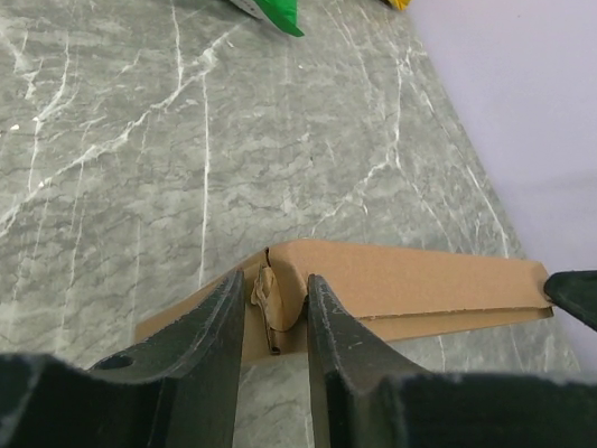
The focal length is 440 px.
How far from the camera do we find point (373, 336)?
9.2 cm

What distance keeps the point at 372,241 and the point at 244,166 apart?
0.132m

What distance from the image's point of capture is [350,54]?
490mm

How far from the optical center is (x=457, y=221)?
1.587 ft

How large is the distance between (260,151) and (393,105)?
218 millimetres

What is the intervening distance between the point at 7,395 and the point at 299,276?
12.0 cm

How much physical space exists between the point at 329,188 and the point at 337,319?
0.286 metres

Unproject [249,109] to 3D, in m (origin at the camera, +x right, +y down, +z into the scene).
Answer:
(-0.041, -0.094, 0.362)

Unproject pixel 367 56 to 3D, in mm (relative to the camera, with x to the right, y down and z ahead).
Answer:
(80, -194, 510)

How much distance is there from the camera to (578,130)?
1.714ft

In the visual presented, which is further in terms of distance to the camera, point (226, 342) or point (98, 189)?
point (98, 189)

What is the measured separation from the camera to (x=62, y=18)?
0.292m

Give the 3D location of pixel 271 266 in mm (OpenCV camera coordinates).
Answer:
(-10, 15, 155)

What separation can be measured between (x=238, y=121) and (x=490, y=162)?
15.10 inches

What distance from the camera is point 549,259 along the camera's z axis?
56.3 cm

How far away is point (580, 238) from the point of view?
0.535 meters

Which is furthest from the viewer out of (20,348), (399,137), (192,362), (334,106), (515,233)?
(515,233)

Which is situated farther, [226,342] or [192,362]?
[226,342]

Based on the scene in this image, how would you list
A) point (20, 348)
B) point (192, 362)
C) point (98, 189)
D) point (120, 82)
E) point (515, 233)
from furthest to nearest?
point (515, 233), point (120, 82), point (98, 189), point (20, 348), point (192, 362)

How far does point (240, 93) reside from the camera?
1.192ft

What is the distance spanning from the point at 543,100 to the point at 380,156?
259mm

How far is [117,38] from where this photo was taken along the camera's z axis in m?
0.312

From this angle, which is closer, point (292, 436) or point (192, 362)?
point (192, 362)
